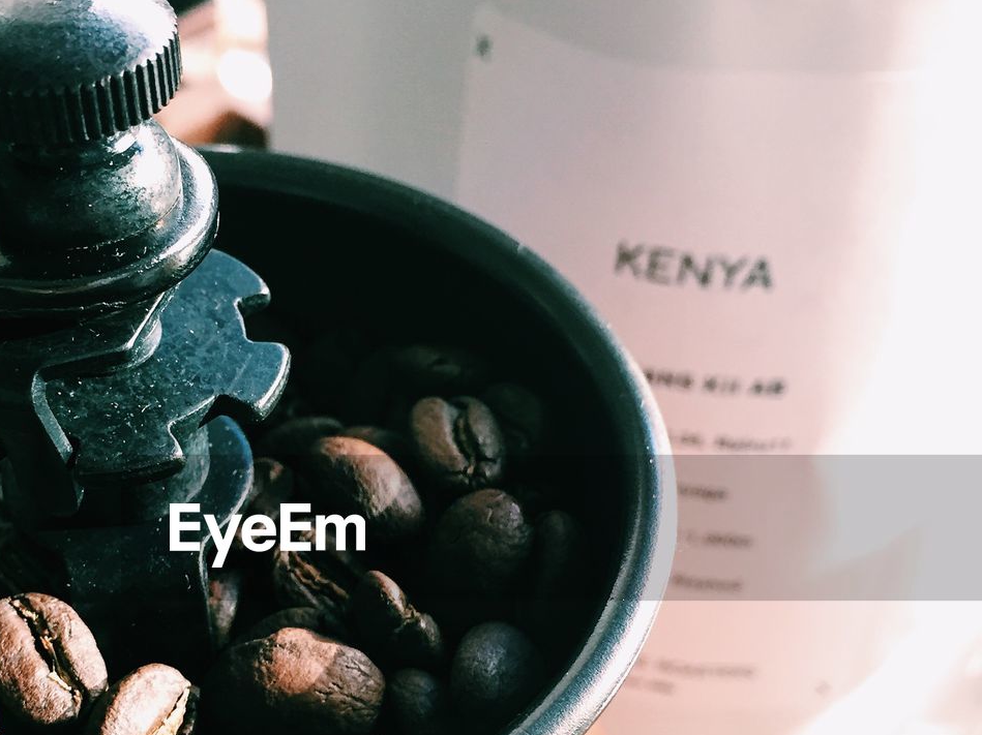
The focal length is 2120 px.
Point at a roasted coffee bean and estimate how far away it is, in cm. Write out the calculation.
Location: (296, 691)
Edge pixels: (210, 683), (382, 698)
Size in pixels = √((382 − 210)² + (698 − 683)²) = 173 px
Physical size ≈ 1.3 cm
Distance from the camera = focal length × physical size / size in pixels = 2120 × 1.3 / 173 = 15.9 cm
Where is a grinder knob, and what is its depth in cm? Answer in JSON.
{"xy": [58, 59], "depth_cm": 13.5}
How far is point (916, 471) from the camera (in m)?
0.21
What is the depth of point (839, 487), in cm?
20.7
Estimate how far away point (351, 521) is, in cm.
16.7
